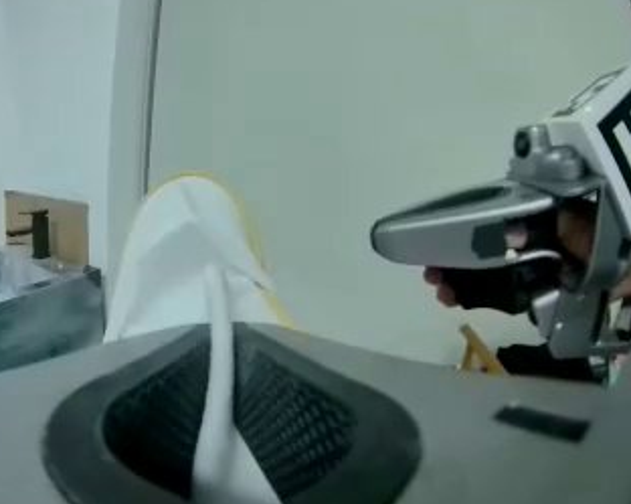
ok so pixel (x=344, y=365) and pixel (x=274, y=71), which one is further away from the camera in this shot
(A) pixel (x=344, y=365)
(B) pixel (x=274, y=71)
B
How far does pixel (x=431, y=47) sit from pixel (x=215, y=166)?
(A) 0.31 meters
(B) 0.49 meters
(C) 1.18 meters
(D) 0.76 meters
D
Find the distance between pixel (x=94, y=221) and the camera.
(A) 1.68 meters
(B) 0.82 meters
B
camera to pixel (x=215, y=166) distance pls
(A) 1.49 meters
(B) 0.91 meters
B
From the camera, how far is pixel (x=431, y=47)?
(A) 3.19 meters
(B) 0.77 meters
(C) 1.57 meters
B
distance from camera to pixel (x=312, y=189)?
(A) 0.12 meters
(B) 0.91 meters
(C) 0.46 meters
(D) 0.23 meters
B
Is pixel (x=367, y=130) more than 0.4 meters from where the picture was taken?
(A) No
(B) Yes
B
